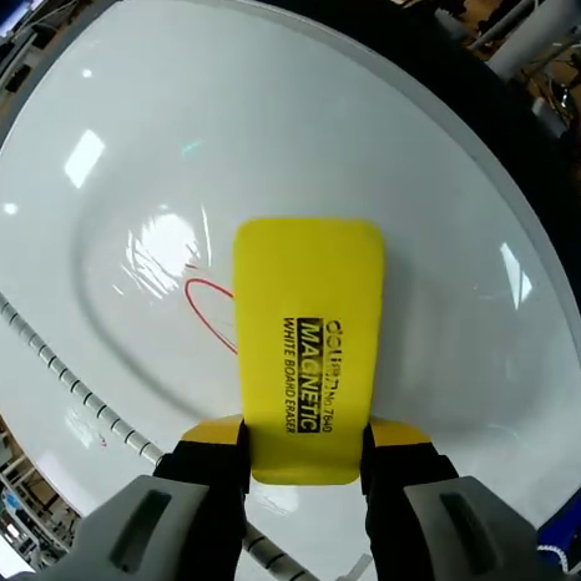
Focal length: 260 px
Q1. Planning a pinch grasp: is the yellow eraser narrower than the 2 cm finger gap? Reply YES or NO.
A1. NO

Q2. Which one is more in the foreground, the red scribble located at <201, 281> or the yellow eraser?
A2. The yellow eraser

